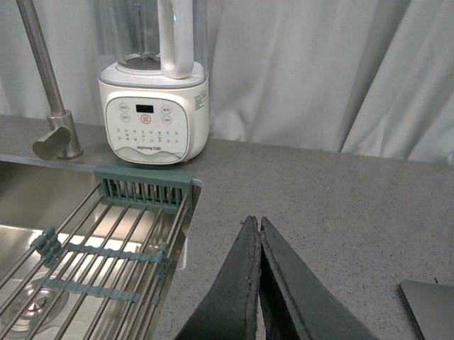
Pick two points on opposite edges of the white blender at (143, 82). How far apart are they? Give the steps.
Real size ≈ 18.7 cm
Opposite edges: (98, 82), (207, 82)
Apparent size = 207 - 98 = 109 px
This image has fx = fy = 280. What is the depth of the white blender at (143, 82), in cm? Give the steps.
Distance = focal length · real size / apparent size = 280 · 18.7 / 109 = 48.0 cm
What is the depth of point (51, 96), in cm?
50.6
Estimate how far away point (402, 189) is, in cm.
56.0
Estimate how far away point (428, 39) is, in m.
0.535
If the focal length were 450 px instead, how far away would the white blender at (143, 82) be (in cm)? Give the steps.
Distance = focal length · real size / apparent size = 450 · 18.7 / 109 = 77.2 cm
